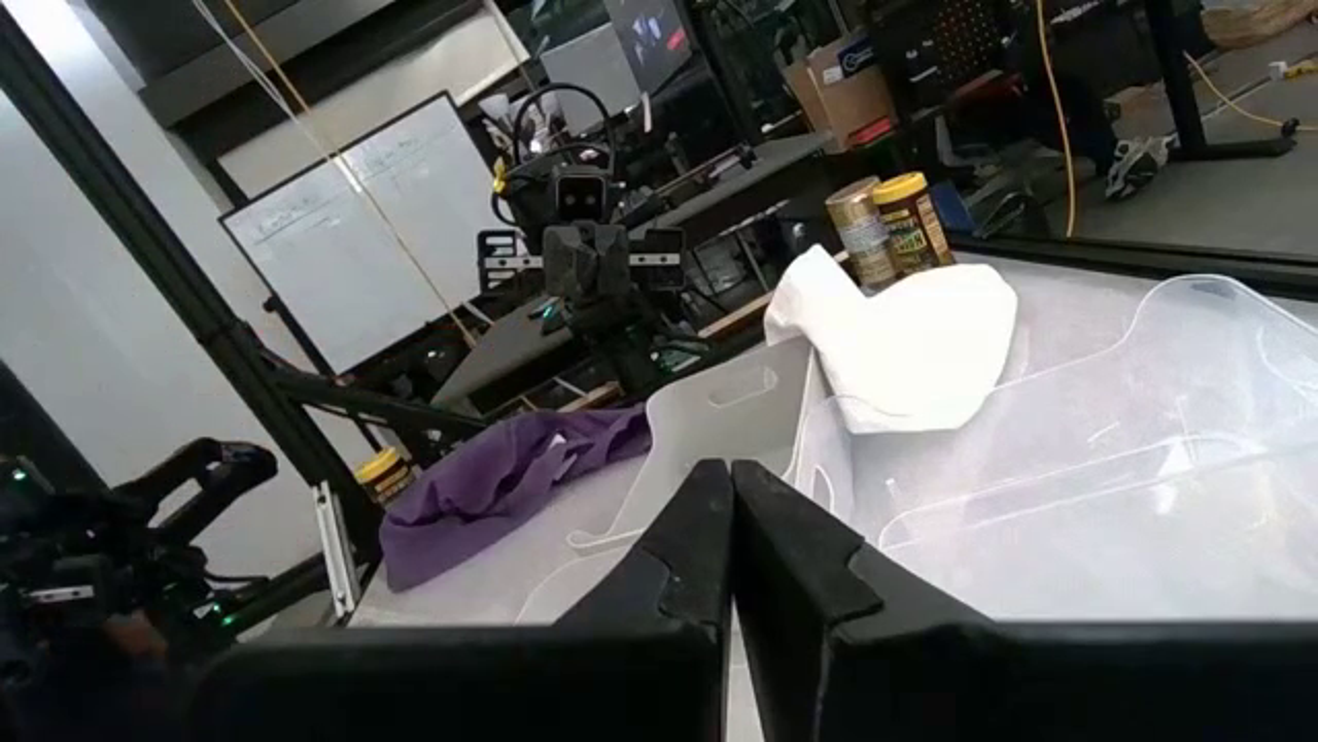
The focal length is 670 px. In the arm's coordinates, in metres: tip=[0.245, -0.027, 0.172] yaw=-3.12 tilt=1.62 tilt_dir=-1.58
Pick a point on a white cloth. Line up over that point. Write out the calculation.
White cloth: pixel (913, 343)
Where the gripper would land: below the picture
Error right in the picture ~ 0.110 m
Error up in the picture ~ 0.355 m
Picture right, in the arm's axes = (cos(yaw), sin(yaw)) = (cos(-3.12), sin(-3.12)) = (-1.000, -0.022)
Picture up, in the arm's axes = (-sin(yaw), cos(yaw)) = (0.022, -1.000)
Move = error right * picture right + error up * picture up = 0.110 * (-1.000, -0.022) + 0.355 * (0.022, -1.000) = (-0.102, -0.357) m
New position = tip + move = (0.245, -0.027) + (-0.102, -0.357) = (0.143, -0.384) m
Length of the move = sqrt((-0.102)**2 + (-0.357)**2) = 0.371 m
Already lined up (within 0.02 m)? 0.371 >= 0.02, so no
